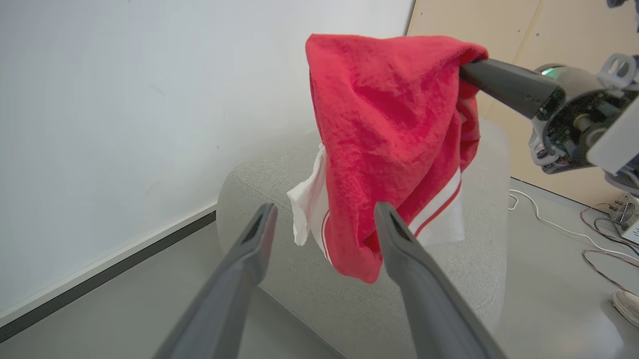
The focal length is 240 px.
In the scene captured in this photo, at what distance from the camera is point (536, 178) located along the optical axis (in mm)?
1209

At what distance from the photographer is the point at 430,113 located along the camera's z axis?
0.526 ft

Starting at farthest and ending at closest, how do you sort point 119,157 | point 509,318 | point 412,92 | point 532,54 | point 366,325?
point 532,54, point 509,318, point 119,157, point 366,325, point 412,92

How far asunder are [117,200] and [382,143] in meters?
0.637

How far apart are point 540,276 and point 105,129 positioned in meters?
1.297

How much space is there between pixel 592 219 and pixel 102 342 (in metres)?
1.842

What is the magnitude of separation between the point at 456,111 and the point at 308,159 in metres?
0.379

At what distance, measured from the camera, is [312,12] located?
77.2 centimetres

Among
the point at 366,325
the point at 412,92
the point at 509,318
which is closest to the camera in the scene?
the point at 412,92

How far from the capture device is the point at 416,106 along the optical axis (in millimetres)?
158

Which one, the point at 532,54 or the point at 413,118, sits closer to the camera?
the point at 413,118

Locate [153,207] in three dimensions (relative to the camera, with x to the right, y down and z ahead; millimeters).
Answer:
(-436, 42, 625)

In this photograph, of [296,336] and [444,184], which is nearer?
[444,184]

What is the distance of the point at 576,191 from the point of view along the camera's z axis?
1.133 metres

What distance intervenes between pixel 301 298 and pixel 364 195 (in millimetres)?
337

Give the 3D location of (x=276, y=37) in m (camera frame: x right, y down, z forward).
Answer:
(-0.129, -0.457, 0.710)

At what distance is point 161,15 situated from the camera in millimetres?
462

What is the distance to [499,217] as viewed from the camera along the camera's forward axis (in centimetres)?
46.1

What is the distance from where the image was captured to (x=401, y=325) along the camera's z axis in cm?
33.8

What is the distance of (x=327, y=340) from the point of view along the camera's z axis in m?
0.447

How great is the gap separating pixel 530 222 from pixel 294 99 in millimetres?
1137

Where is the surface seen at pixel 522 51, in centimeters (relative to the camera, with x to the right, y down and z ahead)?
(87.6, -60.8, 100.8)

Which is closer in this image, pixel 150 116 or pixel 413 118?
pixel 413 118
